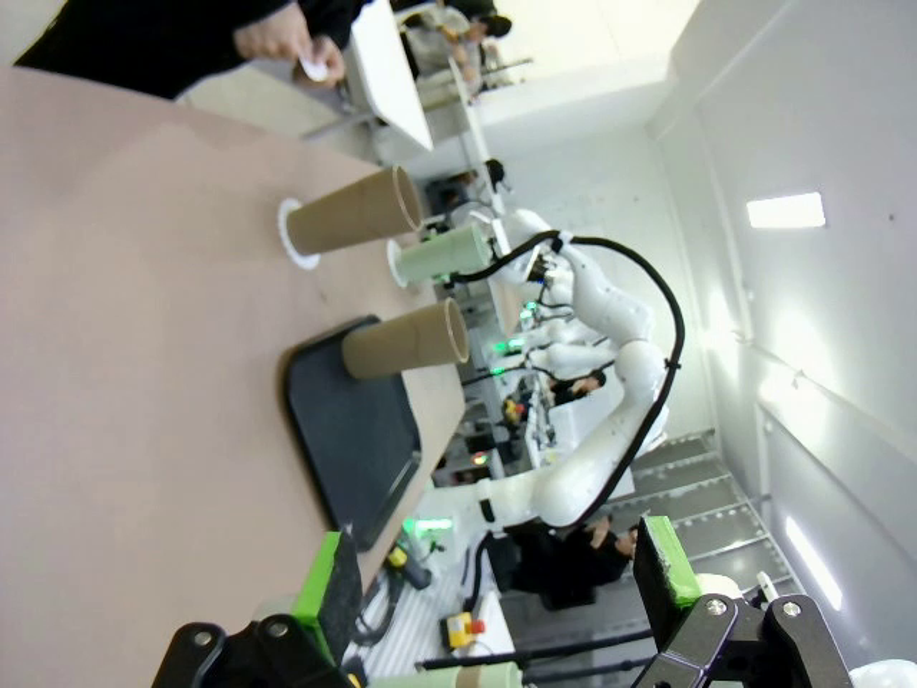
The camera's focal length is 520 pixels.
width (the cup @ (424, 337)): 6.7 cm
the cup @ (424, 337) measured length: 17.2 cm
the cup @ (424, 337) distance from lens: 66.3 cm
